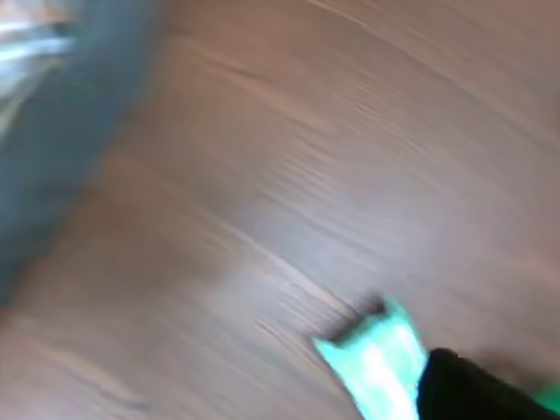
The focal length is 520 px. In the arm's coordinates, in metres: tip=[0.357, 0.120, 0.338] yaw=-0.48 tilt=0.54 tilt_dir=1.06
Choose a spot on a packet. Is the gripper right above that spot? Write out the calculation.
Packet: at (378, 376)
Spot straight below the gripper: (194, 261)
Error right in the picture ≈ 0.148 m
Error up in the picture ≈ -0.087 m
Picture right, in the arm's axes = (cos(yaw), sin(yaw)) = (cos(-0.48), sin(-0.48)) = (0.887, -0.462)
Picture up, in the arm's axes = (-sin(yaw), cos(yaw)) = (0.462, 0.887)
Move = error right × picture right + error up × picture up = 0.148 × (0.887, -0.462) + (-0.087) × (0.462, 0.887) = (0.091, -0.146) m
New position = tip + move = (0.357, 0.120) + (0.091, -0.146) = (0.448, -0.026) m
Length of the move = √(0.091² + (-0.146)²) = 0.172 m
Lined up (within 0.02 m)? 0.172 ≥ 0.02, so no
